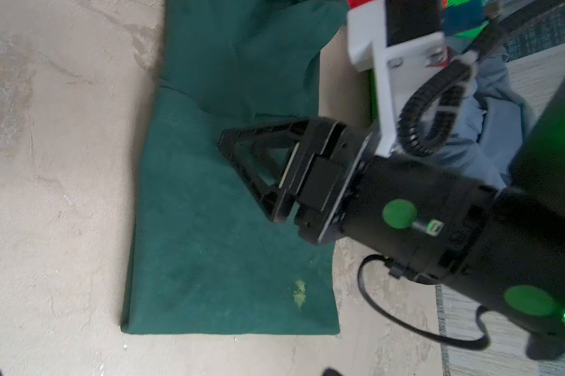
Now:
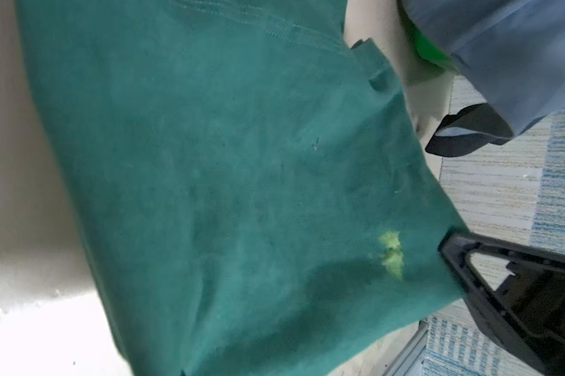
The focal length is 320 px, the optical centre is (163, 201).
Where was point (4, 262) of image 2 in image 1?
[103, 323]
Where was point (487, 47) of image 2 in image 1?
hidden
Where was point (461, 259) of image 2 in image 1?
moved
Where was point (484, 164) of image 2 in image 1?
hidden
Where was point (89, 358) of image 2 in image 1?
out of view
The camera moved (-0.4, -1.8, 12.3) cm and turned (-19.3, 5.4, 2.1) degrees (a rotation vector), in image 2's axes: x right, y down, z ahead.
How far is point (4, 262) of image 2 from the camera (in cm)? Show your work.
In image 1: (103, 323)
Lens distortion: small, but non-square pixels can throw off triangulation
Depth ≈ 12.5 cm
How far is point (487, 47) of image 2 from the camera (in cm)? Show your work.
In image 1: hidden, so can't triangulate
Depth ≈ 25.7 cm
